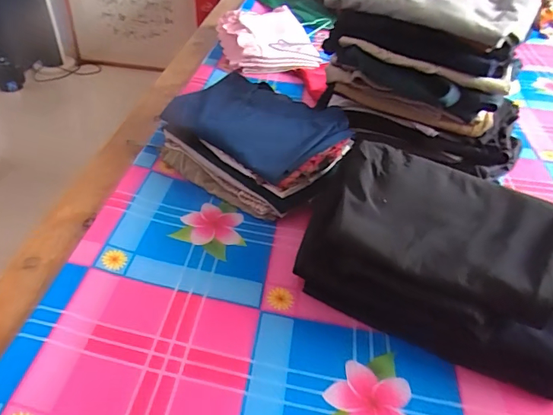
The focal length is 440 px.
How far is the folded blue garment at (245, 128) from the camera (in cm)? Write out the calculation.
Edge pixels: (172, 99), (322, 152)
Real size ≈ 30.0 cm
Apparent size = √((322 - 172)² + (152 - 99)²) = 159 px
Depth = focal length × real size / apparent size = 440 × 30.0 / 159 = 83.0 cm
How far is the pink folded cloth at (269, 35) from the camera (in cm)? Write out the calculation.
Edge pixels: (220, 44), (309, 36)
Real size ≈ 26.1 cm
Apparent size = √((309 - 220)² + (44 - 36)²) = 89 px
Depth = focal length × real size / apparent size = 440 × 26.1 / 89 = 129.0 cm
